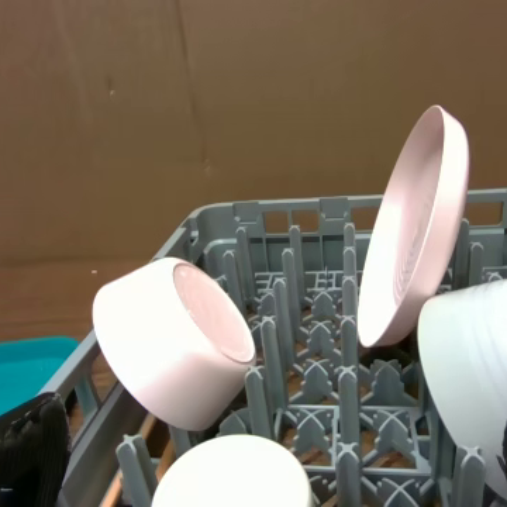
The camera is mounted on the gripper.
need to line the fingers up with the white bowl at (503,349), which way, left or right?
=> Right.
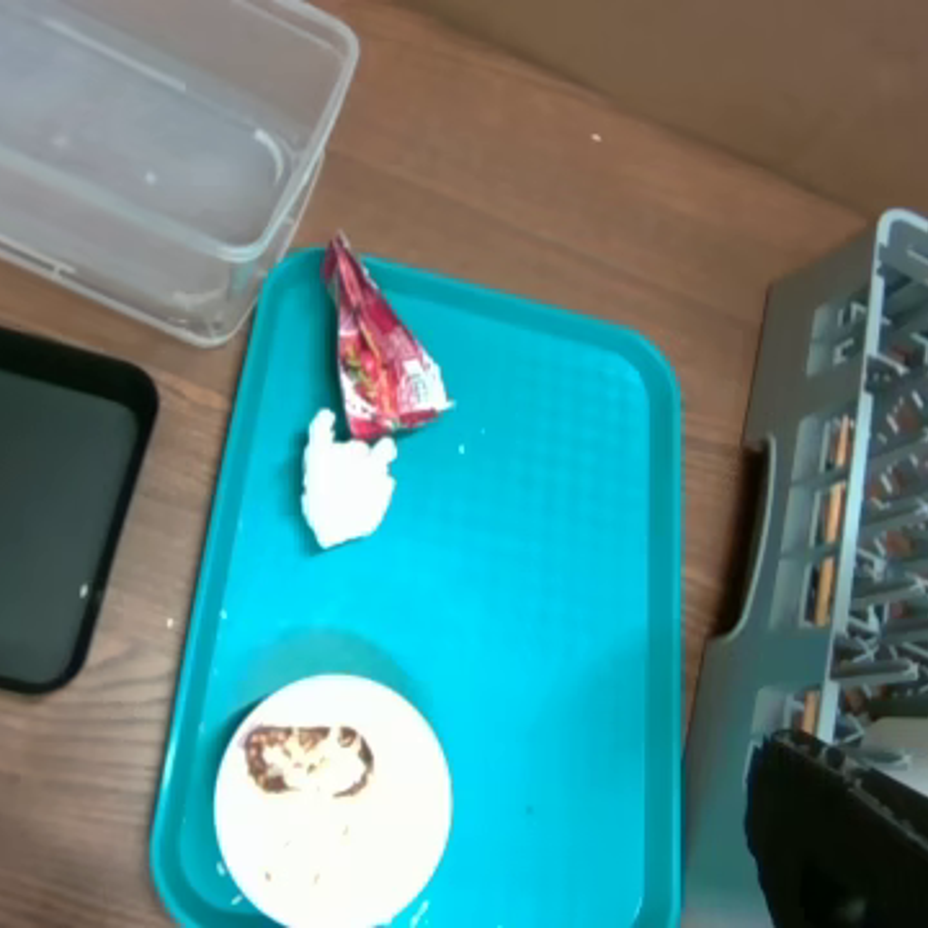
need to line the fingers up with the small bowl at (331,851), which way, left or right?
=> Left.
